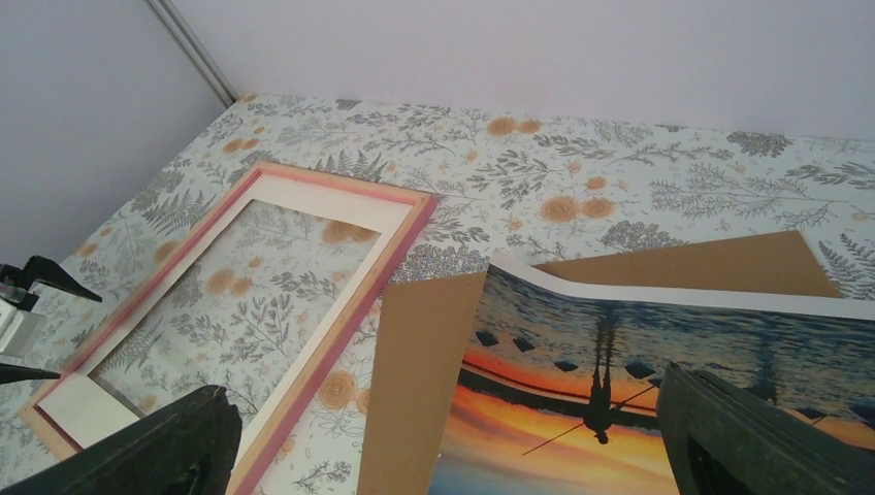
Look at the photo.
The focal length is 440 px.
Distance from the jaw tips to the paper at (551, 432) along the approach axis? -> About 18.9 centimeters
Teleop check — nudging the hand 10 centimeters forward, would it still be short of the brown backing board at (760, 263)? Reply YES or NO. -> YES
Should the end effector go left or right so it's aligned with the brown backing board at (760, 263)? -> Right
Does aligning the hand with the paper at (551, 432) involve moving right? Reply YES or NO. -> YES
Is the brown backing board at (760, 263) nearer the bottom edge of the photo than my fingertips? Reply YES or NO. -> NO
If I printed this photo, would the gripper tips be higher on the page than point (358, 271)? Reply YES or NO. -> NO
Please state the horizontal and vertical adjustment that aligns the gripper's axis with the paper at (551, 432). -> Right: 8.3 centimeters; down: 21.2 centimeters
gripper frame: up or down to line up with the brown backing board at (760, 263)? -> Down
